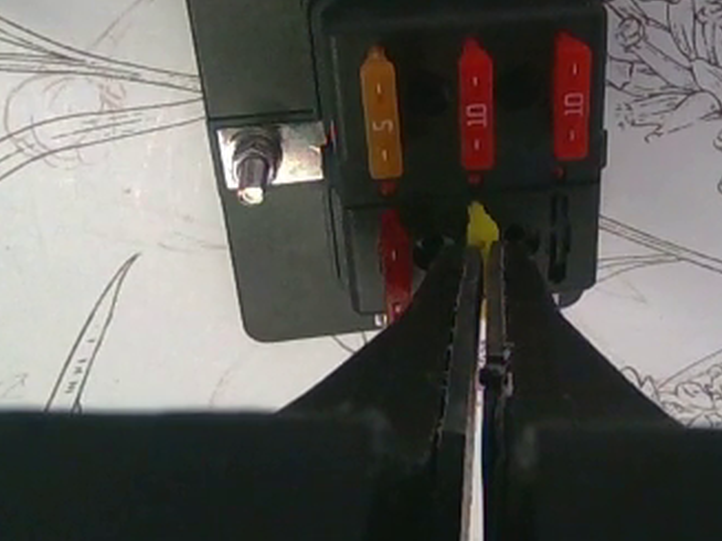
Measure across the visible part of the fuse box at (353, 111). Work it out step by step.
Real size ≈ 7.1 cm
Opposite edges: (209, 127), (609, 85)
Size in the image = √((609 - 209)² + (127 - 85)²) = 402 px
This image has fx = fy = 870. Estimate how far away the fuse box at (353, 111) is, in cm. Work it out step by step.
Depth = focal length · real size / size in the image = 870 · 7.1 / 402 = 15.4 cm
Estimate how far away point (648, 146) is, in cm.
17.8
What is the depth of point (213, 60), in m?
0.15
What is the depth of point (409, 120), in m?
0.14
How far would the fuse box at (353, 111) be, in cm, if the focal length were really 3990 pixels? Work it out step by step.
Depth = focal length · real size / size in the image = 3990 · 7.1 / 402 = 70.5 cm
